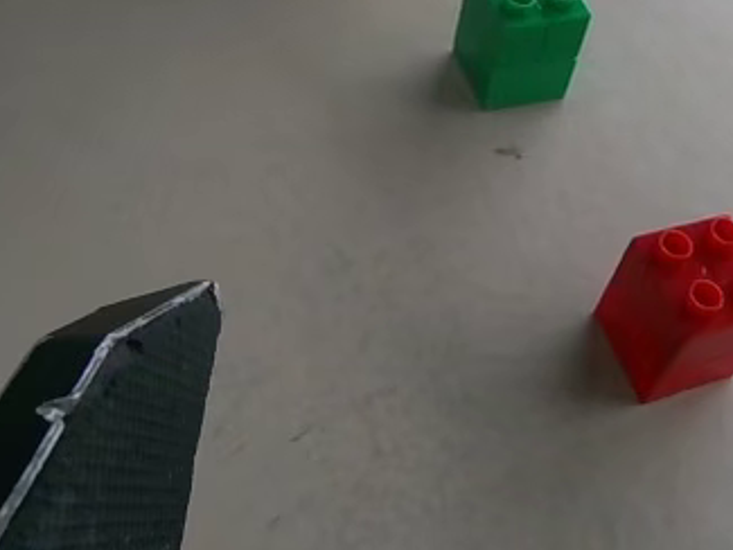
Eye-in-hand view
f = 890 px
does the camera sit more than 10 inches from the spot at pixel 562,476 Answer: nope
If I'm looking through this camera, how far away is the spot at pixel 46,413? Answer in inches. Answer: about 2.8 inches
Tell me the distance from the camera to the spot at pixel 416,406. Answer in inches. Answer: about 8.6 inches
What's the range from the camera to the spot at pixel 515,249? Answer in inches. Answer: about 9.8 inches
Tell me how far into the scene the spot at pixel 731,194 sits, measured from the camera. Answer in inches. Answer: about 10.4 inches
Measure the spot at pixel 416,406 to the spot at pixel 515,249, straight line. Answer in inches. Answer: about 2.2 inches
